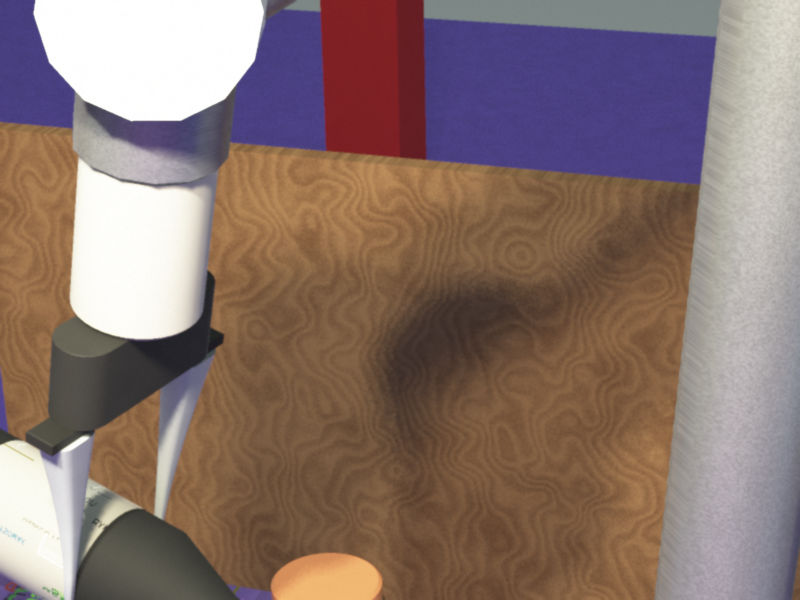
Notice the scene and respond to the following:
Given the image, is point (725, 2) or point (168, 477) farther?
point (168, 477)

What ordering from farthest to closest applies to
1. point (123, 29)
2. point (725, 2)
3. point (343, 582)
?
1. point (343, 582)
2. point (725, 2)
3. point (123, 29)

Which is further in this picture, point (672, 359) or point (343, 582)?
point (672, 359)

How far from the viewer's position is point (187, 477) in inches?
66.06

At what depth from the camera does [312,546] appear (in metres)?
1.660

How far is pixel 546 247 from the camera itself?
4.814 feet

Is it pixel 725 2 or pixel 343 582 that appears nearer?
pixel 725 2

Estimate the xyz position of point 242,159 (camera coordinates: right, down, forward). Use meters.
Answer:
(-0.134, -0.120, 1.530)

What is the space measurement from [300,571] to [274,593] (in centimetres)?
2.6

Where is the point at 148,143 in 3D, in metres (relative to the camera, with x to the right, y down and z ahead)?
(-0.097, -0.060, 0.693)

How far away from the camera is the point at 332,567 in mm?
1087

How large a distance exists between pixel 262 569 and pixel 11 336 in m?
0.321

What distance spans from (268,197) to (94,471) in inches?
13.96

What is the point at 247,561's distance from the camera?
5.551ft

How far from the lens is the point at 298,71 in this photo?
5175 mm

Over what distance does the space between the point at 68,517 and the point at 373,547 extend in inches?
34.29

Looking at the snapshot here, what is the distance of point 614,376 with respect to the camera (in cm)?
149.1

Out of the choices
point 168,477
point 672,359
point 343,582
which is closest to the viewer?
point 168,477

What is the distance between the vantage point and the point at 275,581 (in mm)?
1074

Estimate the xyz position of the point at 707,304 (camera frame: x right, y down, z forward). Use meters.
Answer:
(0.132, 0.002, 0.775)

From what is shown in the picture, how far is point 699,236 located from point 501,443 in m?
0.792

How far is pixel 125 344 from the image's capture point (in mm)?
748

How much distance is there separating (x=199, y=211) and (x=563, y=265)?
0.772 m
